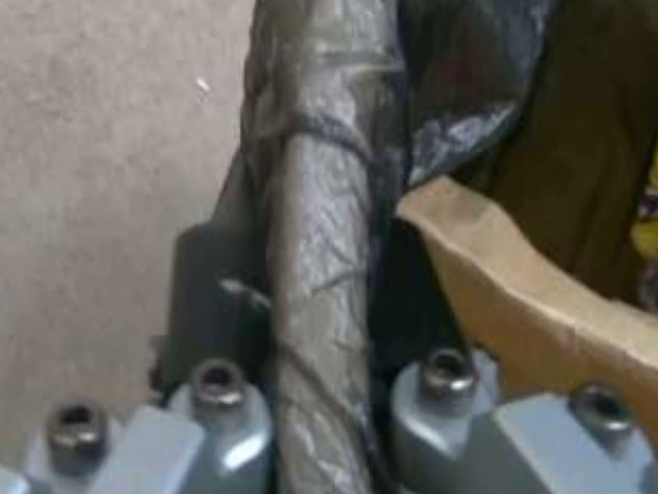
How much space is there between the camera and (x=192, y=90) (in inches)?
14.33

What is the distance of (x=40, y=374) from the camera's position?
1.031ft

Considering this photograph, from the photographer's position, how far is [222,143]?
36.5 centimetres

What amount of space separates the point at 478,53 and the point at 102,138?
9.13 inches

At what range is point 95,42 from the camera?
35.2cm

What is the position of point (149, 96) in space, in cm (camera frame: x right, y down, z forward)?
(-9.5, -6.0, 35.6)

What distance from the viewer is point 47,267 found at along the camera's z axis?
32.5 cm

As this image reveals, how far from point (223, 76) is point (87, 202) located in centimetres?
9.0

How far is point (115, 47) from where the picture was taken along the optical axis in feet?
1.17

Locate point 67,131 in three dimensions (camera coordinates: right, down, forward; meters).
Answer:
(-0.135, -0.045, 0.340)

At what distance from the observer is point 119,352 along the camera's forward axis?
32.9cm

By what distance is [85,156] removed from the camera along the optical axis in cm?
34.1

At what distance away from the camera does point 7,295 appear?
31.6 cm

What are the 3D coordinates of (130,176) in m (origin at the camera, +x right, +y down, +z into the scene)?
(-0.103, -0.027, 0.347)

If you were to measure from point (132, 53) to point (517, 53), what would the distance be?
233mm
